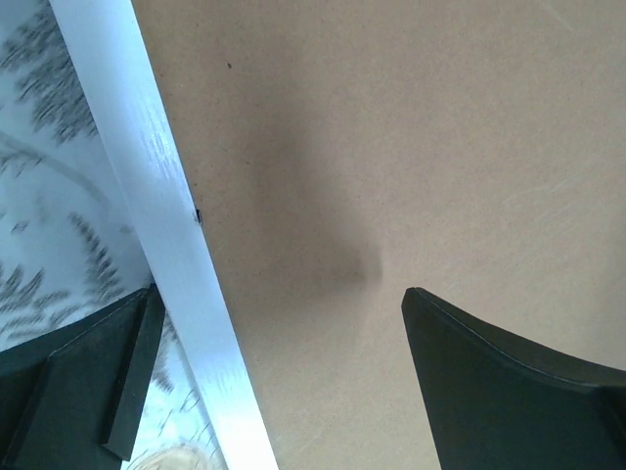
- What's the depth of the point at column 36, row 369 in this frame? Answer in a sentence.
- The camera is 0.073 m from the point at column 36, row 369.
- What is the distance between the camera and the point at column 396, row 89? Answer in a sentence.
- I'd estimate 0.153 m.
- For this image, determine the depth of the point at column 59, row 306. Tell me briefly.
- Estimated at 0.136 m.
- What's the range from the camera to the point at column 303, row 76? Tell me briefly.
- Roughly 0.137 m from the viewpoint.
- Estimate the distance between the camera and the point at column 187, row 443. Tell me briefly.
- About 0.172 m from the camera.
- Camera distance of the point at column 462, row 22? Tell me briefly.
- Around 0.155 m.
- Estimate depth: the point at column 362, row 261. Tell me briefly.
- About 0.172 m from the camera.
